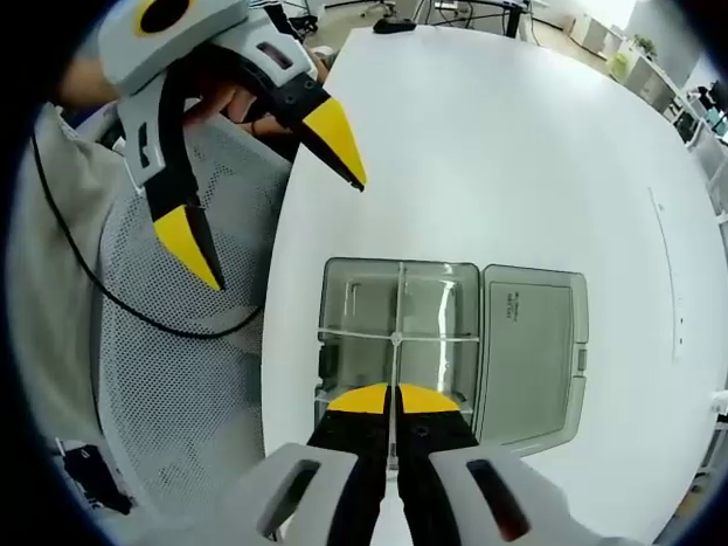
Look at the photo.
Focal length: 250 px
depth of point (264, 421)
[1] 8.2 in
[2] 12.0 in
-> [1]
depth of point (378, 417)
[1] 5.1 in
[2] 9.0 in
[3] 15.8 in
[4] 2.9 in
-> [4]
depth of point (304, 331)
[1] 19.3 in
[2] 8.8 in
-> [2]
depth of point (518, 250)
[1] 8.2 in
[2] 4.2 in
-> [1]
